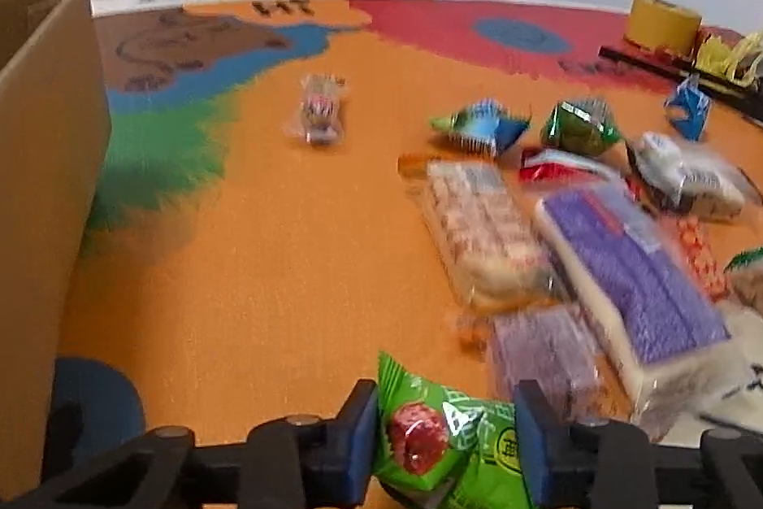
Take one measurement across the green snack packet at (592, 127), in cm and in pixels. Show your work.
Real size: about 4.5 cm
Opposite edges: (548, 116), (620, 134)
Size in pixels = sqrt((620 - 548)^2 + (134 - 116)^2) = 74 px
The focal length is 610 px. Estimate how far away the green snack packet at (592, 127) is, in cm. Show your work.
Depth = focal length * real size / size in pixels = 610 * 4.5 / 74 = 37.1 cm
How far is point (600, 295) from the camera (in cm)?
23.4
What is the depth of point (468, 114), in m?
0.332
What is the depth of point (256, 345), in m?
0.208
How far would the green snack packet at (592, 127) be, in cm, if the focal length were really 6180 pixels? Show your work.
Depth = focal length * real size / size in pixels = 6180 * 4.5 / 74 = 375.8 cm
